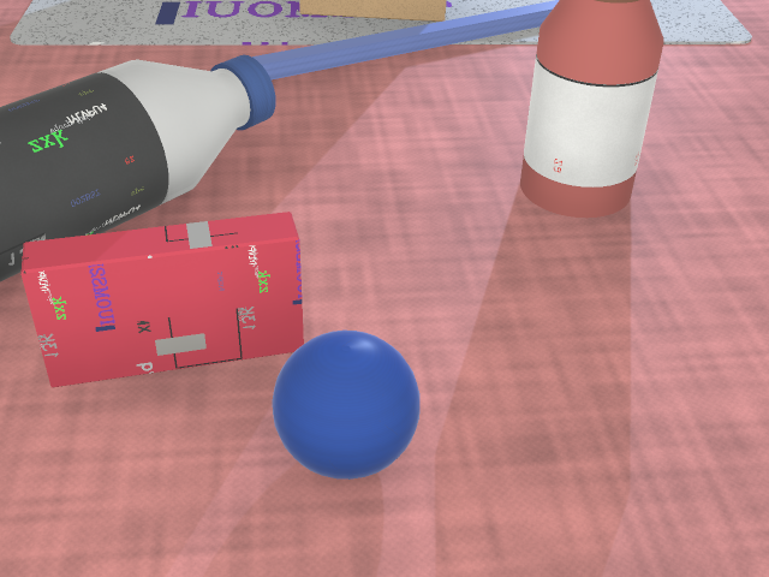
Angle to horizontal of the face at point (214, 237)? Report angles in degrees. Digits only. 0
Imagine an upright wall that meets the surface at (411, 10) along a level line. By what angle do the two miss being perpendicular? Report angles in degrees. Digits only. 90
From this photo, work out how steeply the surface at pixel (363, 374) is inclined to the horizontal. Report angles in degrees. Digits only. 24
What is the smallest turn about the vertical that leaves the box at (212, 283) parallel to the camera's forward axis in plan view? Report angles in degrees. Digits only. 75
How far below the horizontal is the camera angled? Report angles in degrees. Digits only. 38
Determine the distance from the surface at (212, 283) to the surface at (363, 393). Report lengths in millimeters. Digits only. 71
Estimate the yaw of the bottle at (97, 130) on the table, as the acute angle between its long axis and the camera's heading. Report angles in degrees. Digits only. 41
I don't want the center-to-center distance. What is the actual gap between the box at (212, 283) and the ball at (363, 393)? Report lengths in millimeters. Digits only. 28
